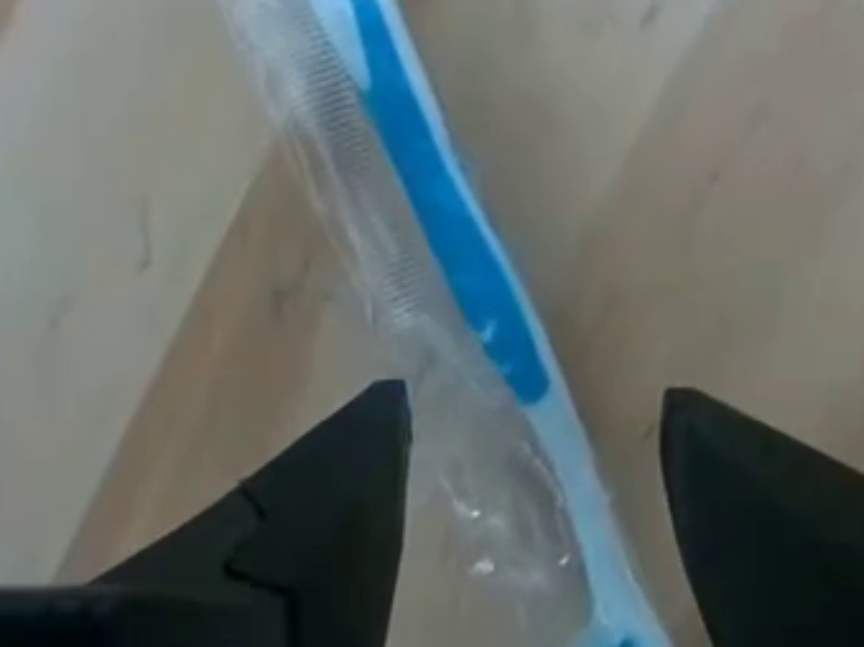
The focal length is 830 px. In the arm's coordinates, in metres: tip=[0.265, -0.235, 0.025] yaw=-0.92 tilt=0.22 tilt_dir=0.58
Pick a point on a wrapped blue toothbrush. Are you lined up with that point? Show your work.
Wrapped blue toothbrush: pixel (406, 192)
Spot straight below the gripper: (528, 393)
Gap right in the picture ≈ -0.018 m
Gap up in the picture ≈ 0.030 m
Picture right, in the arm's axes = (cos(yaw), sin(yaw)) = (cos(-0.92), sin(-0.92)) = (0.606, -0.796)
Picture up, in the arm's axes = (-sin(yaw), cos(yaw)) = (0.796, 0.606)
Move = gap right * picture right + gap up * picture up = -0.018 * (0.606, -0.796) + 0.030 * (0.796, 0.606) = (0.013, 0.033) m
Goal = tip + move = (0.265, -0.235) + (0.013, 0.033) = (0.278, -0.202) m
Distance to move = sqrt(0.013^2 + 0.033^2) = 0.035 m
Lined up (within 0.02 m)? 0.035 >= 0.02, so no
